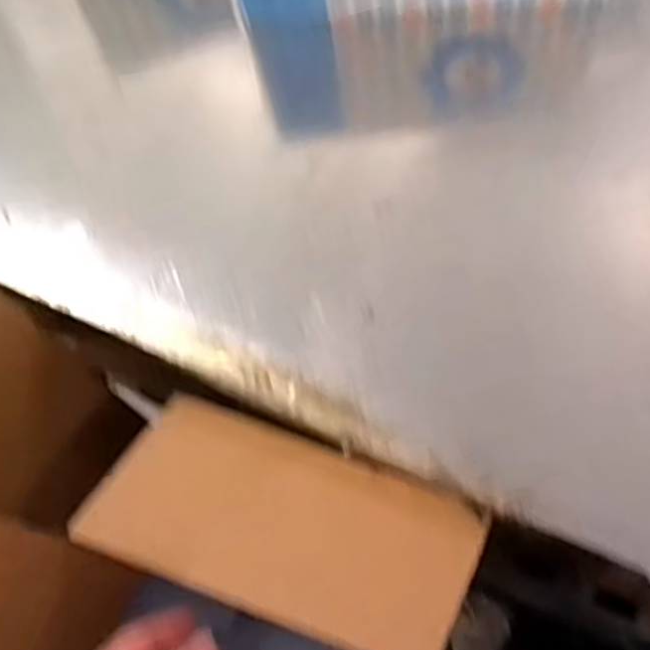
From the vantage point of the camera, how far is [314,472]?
1.890 feet

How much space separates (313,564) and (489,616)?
34.2 cm

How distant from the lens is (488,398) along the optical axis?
1.822ft

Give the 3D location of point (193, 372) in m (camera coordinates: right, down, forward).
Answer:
(-0.093, 0.035, 0.603)

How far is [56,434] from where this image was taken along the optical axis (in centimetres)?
73.9

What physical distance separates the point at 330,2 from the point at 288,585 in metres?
0.480

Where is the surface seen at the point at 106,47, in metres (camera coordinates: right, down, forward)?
(-0.226, -0.295, 0.908)

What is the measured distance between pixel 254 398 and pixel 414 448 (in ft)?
0.405

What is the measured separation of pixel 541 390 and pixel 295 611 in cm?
22.7

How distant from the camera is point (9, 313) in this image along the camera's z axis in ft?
2.026

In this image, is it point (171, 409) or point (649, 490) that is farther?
point (171, 409)

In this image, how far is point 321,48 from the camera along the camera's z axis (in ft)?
2.470

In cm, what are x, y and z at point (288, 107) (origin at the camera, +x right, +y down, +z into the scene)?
(-3.2, -21.5, 81.6)

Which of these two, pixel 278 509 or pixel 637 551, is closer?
pixel 637 551

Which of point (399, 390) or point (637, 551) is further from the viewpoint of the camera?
point (399, 390)

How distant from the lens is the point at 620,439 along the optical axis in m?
0.536

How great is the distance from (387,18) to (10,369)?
426 mm

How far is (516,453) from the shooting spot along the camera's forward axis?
53.5 cm

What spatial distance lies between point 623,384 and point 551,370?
5.4 centimetres

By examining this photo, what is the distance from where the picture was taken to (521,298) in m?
0.594

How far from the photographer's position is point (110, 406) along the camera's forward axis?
31.01 inches
